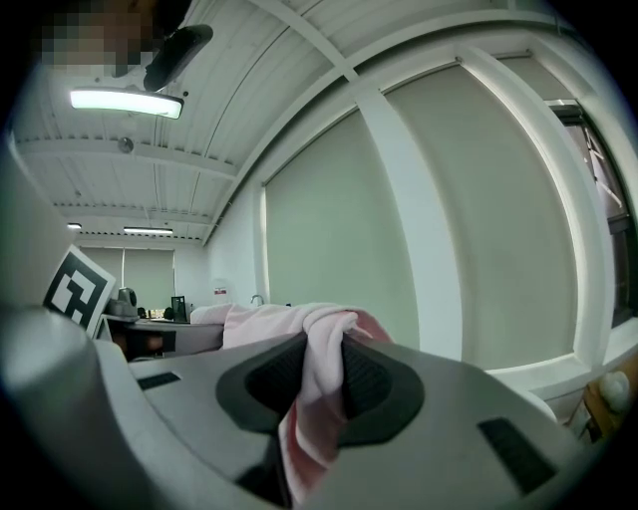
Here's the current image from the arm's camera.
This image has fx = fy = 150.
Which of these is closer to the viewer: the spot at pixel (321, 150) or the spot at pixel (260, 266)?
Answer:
The spot at pixel (321, 150)
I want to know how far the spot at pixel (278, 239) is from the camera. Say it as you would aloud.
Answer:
Five feet
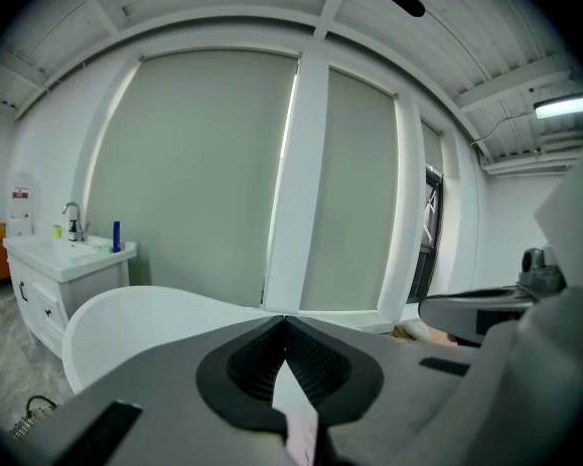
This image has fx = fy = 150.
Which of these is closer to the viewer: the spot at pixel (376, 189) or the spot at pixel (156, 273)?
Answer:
The spot at pixel (156, 273)
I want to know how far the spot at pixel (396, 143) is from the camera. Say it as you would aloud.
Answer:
Four feet
